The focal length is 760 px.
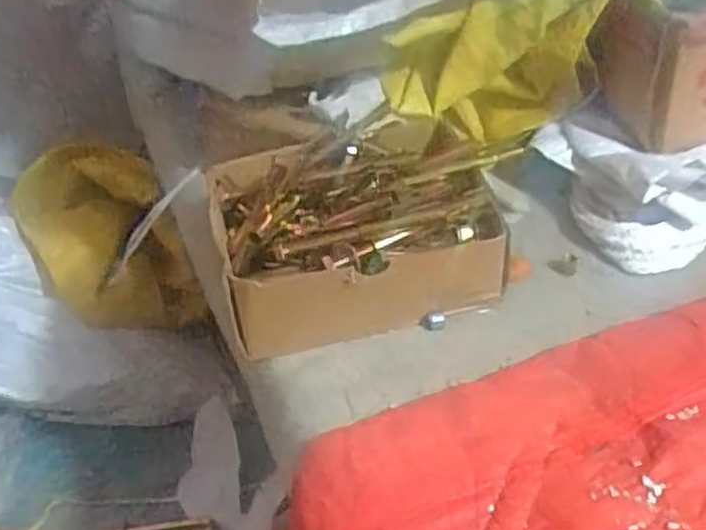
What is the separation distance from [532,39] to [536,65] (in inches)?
0.93

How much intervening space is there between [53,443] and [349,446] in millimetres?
747

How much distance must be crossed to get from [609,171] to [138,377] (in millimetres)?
632

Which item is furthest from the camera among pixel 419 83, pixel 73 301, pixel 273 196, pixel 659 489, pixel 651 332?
pixel 73 301

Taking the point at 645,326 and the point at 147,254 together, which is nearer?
the point at 645,326

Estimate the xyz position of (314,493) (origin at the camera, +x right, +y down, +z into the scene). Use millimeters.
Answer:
(-21, 126, 411)

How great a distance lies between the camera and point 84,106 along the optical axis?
104.0cm

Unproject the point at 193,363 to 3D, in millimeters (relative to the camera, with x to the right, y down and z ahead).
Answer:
(-200, 126, 963)

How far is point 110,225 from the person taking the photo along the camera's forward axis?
962 millimetres

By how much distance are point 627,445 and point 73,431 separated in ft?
2.707

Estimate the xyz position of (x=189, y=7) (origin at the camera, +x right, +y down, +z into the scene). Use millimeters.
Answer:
(-136, -214, 660)

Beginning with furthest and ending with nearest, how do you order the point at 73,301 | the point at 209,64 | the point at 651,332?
the point at 73,301 → the point at 209,64 → the point at 651,332

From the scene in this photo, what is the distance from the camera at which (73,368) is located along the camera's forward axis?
91.8 centimetres

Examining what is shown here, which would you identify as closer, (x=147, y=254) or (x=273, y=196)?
(x=273, y=196)

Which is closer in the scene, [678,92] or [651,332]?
[651,332]

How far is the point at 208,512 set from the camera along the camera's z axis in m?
0.900

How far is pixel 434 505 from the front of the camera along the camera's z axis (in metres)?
0.394

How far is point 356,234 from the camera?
18.64 inches

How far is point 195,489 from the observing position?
3.026 ft

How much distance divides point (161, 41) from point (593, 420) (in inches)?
20.08

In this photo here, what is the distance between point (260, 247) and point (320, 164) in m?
0.078

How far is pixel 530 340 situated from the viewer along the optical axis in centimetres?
50.0

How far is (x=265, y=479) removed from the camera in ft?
2.905
